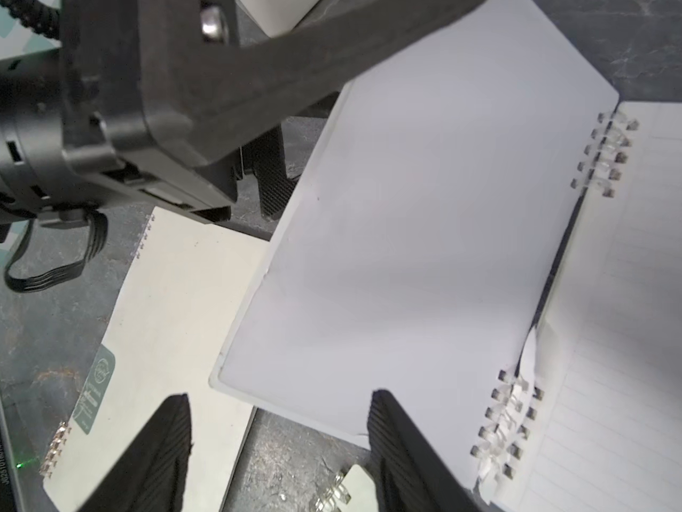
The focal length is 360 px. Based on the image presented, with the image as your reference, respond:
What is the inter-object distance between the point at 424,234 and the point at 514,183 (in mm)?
62

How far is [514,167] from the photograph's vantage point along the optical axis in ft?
0.64

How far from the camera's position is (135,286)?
33.7 cm

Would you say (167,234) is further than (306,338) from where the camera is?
Yes

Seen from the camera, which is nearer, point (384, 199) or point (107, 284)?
point (384, 199)

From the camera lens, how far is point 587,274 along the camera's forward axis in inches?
8.64

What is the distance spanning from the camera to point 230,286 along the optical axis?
292 mm

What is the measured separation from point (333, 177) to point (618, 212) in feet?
0.56

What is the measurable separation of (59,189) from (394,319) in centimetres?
14.3

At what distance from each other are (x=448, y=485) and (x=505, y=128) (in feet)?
0.52

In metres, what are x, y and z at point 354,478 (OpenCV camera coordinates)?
(0.006, 0.123, 0.232)

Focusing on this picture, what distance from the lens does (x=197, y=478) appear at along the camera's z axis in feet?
0.87

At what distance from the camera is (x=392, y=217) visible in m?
0.16

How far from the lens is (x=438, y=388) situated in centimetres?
19.5

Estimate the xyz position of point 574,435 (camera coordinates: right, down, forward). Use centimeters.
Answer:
(11.0, 8.0, 20.6)

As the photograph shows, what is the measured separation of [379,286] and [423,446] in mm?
84

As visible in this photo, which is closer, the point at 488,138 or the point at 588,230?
the point at 488,138

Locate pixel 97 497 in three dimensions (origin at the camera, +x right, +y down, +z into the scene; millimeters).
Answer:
(-43, 40, 61)

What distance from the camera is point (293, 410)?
15.3 cm

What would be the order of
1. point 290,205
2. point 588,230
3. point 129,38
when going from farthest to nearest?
1. point 588,230
2. point 290,205
3. point 129,38

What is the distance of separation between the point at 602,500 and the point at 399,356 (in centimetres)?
11.1

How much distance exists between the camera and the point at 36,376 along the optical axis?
364mm

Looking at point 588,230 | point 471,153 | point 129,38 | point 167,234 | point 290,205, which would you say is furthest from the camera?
point 167,234
